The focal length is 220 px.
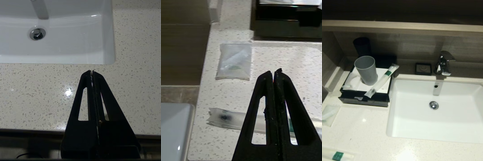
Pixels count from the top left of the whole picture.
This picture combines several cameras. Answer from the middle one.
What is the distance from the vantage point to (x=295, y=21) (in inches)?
16.23

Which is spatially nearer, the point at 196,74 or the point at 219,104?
the point at 219,104

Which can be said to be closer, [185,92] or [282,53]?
[282,53]

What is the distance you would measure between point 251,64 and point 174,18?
208 millimetres

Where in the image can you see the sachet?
[235, 61]

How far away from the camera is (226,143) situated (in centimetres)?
33.4

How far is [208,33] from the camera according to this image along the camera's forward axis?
1.704 ft

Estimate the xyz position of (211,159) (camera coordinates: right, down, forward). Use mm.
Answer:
(-45, 119, 322)

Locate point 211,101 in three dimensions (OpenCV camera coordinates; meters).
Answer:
(-0.052, 0.037, 0.379)

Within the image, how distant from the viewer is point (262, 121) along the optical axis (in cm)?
34.2

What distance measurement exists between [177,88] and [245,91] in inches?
15.33

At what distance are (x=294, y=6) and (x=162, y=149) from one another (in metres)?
0.475

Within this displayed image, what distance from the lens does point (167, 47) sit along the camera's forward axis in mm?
564

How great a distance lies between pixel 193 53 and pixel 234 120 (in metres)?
0.301

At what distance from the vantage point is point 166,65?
62.7 cm

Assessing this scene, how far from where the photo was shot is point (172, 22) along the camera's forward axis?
19.64 inches

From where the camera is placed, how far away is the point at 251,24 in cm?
49.2

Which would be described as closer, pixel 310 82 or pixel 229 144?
pixel 229 144
